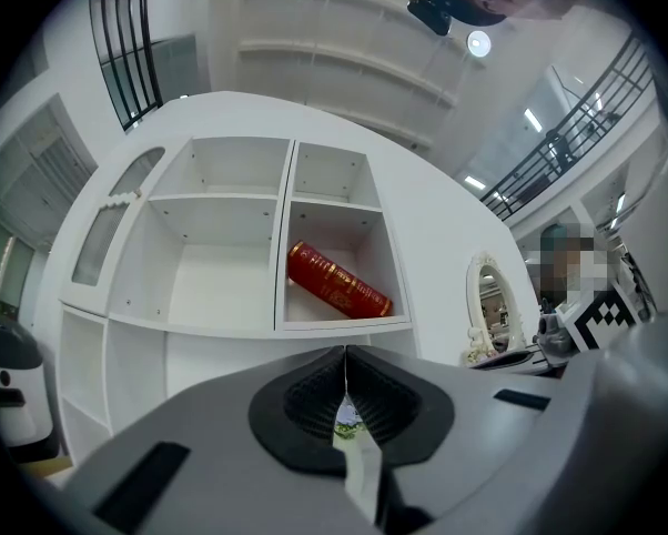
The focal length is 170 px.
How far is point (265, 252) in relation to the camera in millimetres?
579

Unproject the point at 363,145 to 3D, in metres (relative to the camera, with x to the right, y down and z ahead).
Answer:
(0.220, -0.935, 1.104)

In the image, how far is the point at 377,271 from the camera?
1.556 ft

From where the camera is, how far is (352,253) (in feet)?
2.17

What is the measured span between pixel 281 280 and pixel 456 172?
564.4cm

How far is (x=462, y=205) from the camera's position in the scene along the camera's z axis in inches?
46.20

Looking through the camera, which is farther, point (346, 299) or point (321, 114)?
point (321, 114)

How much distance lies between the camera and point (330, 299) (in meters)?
0.47

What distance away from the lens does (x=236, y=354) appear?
43.6cm

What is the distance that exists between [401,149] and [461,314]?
4.780 ft

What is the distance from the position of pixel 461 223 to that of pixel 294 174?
1.22 metres

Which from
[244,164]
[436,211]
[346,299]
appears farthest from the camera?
[436,211]

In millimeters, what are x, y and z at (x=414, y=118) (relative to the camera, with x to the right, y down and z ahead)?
(1898, -3591, 2945)

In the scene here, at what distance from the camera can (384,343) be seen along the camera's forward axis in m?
0.45

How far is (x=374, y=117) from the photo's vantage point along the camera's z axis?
3.05m

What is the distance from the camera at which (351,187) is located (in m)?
0.72

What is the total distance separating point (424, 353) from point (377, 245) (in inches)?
18.82

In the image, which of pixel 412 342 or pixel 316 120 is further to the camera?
pixel 316 120

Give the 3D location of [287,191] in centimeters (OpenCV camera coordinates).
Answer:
(-12.1, -19.9, 40.8)

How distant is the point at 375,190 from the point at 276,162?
0.41m

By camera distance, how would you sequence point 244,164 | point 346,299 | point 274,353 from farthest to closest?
point 244,164
point 274,353
point 346,299

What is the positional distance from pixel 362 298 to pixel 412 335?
14.2 centimetres

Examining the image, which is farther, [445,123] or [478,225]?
[445,123]
